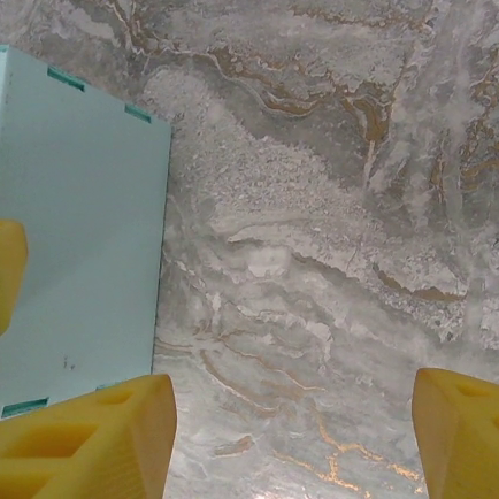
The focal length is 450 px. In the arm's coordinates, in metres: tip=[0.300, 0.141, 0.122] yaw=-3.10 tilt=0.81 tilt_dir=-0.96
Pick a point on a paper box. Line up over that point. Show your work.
Paper box: pixel (59, 224)
Where the gripper would land: (421, 356)
Offset right in the image ≈ -0.140 m
Offset up in the image ≈ 0.060 m
Image right, in the arm's axes = (cos(yaw), sin(yaw)) = (cos(-3.10), sin(-3.10)) = (-0.999, -0.042)
Image up, in the arm's axes = (-sin(yaw), cos(yaw)) = (0.042, -0.999)
Move = offset right × image right + offset up × image up = -0.140 × (-0.999, -0.042) + 0.060 × (0.042, -0.999) = (0.142, -0.054) m
Goal = tip + move = (0.300, 0.141) + (0.142, -0.054) = (0.442, 0.087) m
Distance to move = √(0.142² + (-0.054)²) = 0.152 m
Lined up already (within 0.02 m)? 0.152 ≥ 0.02, so no
